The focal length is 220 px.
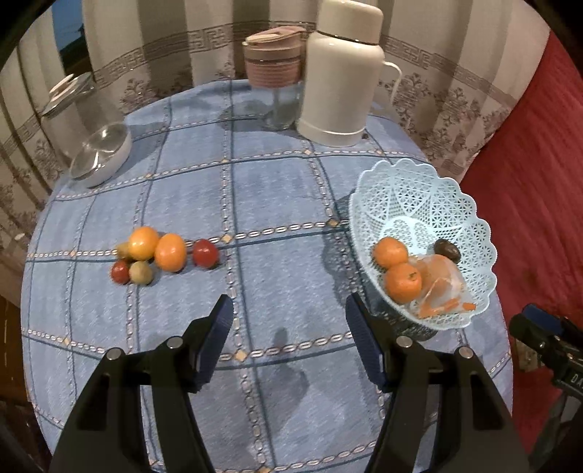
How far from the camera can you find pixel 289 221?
0.26 m

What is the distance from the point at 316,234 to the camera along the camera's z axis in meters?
0.26

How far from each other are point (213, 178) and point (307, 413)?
0.30m

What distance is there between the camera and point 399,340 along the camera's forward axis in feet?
0.24

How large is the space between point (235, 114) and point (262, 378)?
423 mm

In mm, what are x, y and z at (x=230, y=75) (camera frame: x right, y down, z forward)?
(-119, -333, 351)

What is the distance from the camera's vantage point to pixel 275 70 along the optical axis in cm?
24.3

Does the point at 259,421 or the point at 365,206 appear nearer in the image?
the point at 259,421

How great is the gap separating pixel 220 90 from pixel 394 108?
437mm

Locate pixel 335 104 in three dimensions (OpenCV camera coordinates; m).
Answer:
(0.067, -0.198, 0.280)

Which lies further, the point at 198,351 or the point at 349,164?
the point at 349,164

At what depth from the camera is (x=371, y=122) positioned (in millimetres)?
391

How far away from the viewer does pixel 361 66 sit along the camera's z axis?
218mm

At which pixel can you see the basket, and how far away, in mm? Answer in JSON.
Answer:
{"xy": [470, 233], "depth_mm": 238}

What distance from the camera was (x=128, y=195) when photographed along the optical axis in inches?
10.65

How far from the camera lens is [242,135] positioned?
1.114 feet

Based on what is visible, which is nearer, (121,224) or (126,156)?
(121,224)

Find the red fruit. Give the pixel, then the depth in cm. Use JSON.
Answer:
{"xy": [205, 253], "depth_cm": 21.7}

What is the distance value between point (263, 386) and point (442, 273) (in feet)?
0.68
